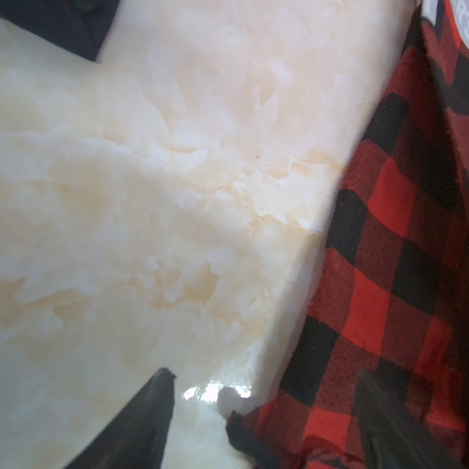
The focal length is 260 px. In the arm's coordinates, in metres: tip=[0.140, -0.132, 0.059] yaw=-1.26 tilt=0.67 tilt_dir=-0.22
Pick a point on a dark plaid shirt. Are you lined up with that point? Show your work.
Dark plaid shirt: pixel (437, 306)
Spot straight below the gripper: (222, 343)
Offset right in the image ~ 0.159 m
Offset up in the image ~ 0.011 m
Image right, in the arm's axes = (cos(yaw), sin(yaw)) = (cos(-1.26), sin(-1.26)) = (0.306, -0.952)
Image up, in the arm's axes = (-sin(yaw), cos(yaw)) = (0.952, 0.306)
Move = offset right * image right + offset up * image up = 0.159 * (0.306, -0.952) + 0.011 * (0.952, 0.306) = (0.059, -0.148) m
Goal = tip + move = (0.140, -0.132) + (0.059, -0.148) = (0.199, -0.280) m
Distance to move = sqrt(0.059**2 + (-0.148)**2) = 0.159 m
Lined up (within 0.02 m)? 0.159 >= 0.02, so no
